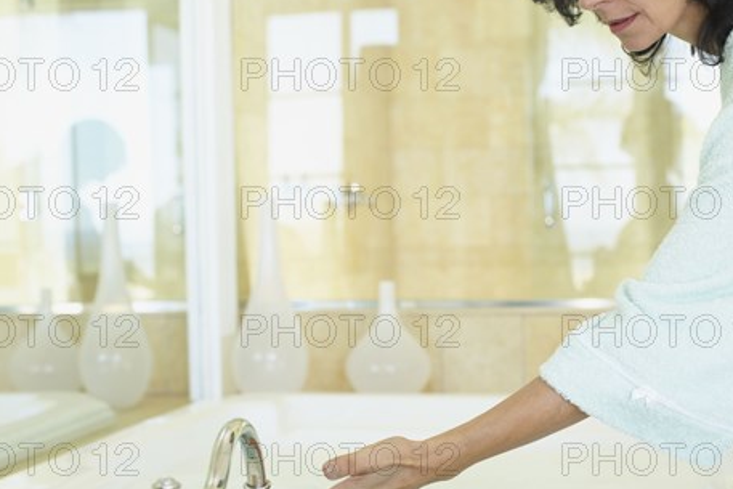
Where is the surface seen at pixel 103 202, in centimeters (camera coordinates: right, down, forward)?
(-57, -9, 255)

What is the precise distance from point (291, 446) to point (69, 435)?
1.50 ft

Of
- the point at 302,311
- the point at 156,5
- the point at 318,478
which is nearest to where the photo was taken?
the point at 318,478

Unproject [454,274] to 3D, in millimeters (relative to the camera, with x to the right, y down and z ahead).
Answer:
(264, 91, 3498)

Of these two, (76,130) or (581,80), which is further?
(581,80)

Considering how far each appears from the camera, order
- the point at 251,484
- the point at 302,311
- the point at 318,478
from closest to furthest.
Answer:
1. the point at 251,484
2. the point at 318,478
3. the point at 302,311

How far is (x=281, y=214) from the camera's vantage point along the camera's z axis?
11.4 ft

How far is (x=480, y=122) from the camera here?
349cm

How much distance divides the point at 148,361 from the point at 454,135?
124 centimetres

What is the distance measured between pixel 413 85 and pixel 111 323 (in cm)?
135

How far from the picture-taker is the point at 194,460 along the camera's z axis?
2310 millimetres

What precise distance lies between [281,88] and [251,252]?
0.54 meters

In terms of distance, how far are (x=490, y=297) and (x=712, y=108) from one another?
84cm

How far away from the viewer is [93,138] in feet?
8.14

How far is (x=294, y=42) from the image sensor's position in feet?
11.5

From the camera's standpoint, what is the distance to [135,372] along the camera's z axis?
267 centimetres

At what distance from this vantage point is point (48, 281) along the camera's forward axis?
7.64ft

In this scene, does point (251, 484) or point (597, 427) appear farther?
point (597, 427)

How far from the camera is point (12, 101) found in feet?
6.90

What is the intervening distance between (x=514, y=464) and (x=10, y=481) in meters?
0.93

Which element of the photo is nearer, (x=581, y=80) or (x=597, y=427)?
(x=597, y=427)

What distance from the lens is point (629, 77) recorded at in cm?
338

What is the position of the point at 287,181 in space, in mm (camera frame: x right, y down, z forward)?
(-235, -187, 3514)
